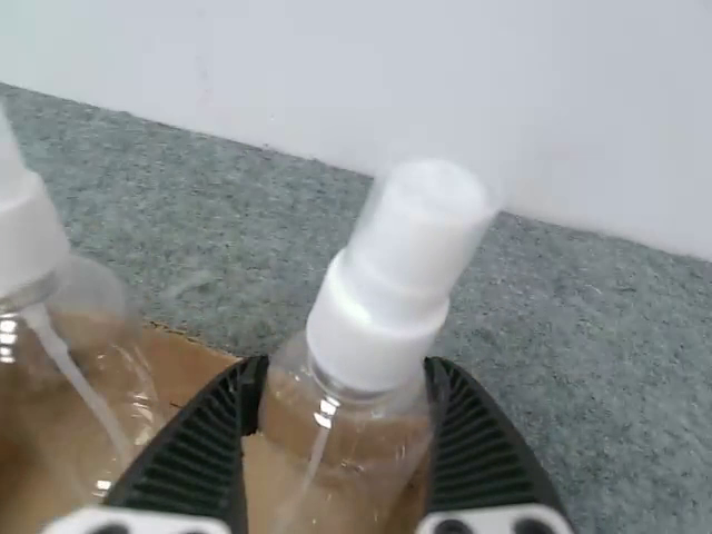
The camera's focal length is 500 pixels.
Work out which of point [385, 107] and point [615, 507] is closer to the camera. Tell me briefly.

Should be point [615, 507].

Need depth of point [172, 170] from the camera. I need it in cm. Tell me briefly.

30.3 cm or so.

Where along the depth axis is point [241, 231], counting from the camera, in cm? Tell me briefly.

It's 27.9 cm away.

